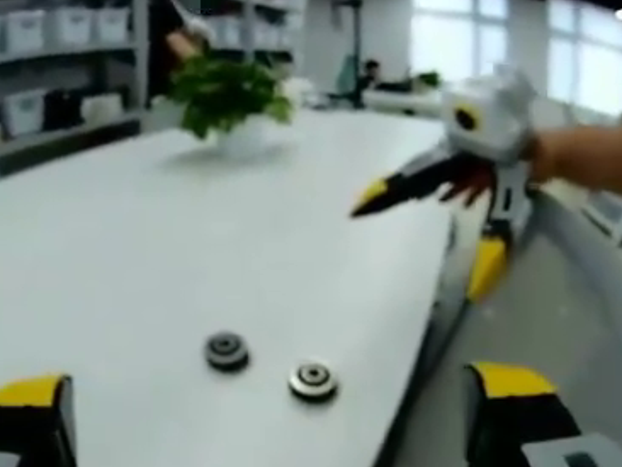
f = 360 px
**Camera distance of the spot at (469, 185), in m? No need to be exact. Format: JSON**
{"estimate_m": 0.34}

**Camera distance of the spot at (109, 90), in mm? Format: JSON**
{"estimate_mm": 2445}

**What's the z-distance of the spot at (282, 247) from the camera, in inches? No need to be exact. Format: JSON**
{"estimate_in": 21}

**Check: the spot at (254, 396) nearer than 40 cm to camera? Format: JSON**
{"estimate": true}

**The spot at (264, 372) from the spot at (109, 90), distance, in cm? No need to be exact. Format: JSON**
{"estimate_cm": 295}

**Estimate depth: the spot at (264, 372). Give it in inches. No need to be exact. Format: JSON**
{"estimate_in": 13}

